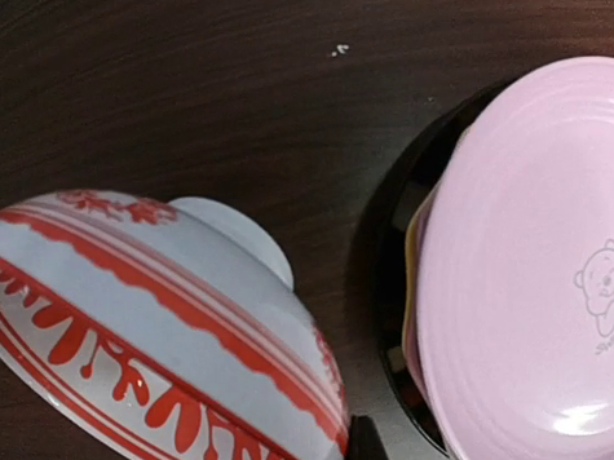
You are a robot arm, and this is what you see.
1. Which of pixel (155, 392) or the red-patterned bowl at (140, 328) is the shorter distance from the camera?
red-patterned bowl at (140, 328)
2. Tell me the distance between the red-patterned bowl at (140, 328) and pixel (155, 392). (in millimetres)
93
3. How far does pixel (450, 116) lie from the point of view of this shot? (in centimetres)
21.7
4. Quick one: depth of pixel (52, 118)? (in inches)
9.1
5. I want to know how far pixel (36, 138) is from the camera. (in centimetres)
23.1
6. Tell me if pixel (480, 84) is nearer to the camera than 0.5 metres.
Yes.
